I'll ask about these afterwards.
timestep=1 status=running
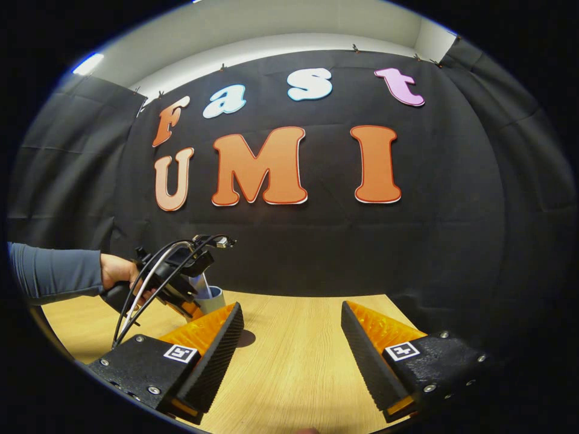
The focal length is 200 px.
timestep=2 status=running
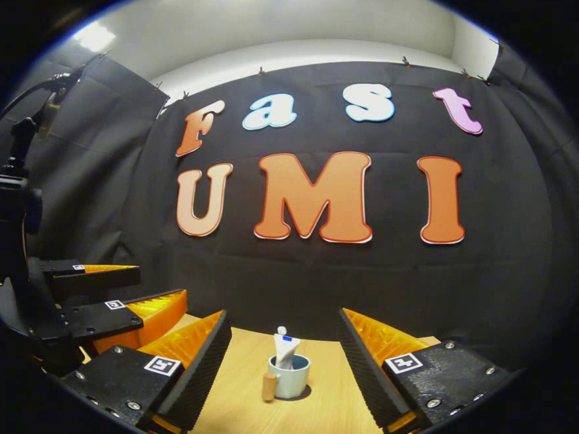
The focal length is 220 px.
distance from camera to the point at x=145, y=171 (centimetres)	83.4
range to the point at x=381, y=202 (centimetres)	56.4
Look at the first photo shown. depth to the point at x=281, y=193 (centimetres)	63.5
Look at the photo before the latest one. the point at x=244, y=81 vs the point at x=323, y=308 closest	point at x=323, y=308
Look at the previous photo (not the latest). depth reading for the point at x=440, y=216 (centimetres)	50.9
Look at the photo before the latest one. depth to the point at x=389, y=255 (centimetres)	57.3
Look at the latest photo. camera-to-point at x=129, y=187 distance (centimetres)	80.1
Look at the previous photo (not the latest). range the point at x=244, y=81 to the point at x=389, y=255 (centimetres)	102.3
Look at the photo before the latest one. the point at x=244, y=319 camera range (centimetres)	47.1
